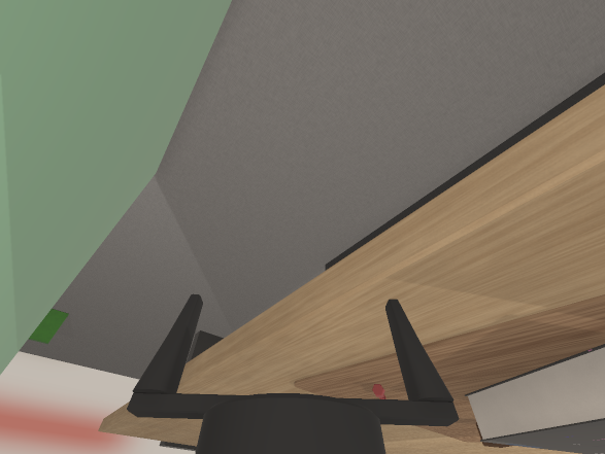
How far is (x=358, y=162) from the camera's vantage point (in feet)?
3.640

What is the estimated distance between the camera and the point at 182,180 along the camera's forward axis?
119.7 cm

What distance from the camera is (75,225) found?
51.6cm

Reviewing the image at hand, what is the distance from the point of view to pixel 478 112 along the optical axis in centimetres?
96.3

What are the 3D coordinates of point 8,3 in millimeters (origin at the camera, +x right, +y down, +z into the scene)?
(-188, -143, 162)

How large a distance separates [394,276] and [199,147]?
111.7 cm

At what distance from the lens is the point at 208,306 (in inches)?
79.16

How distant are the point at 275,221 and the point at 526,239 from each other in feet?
4.173

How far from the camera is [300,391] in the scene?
28.4 centimetres

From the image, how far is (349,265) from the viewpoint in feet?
0.514

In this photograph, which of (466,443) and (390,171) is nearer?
(466,443)

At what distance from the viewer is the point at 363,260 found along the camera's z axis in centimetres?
14.9

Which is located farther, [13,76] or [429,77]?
[429,77]

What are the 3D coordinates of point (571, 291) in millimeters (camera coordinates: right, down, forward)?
(132, 32, 136)

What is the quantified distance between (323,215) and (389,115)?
0.534 m

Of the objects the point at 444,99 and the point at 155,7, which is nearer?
the point at 155,7

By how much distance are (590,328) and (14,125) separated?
44.4 centimetres
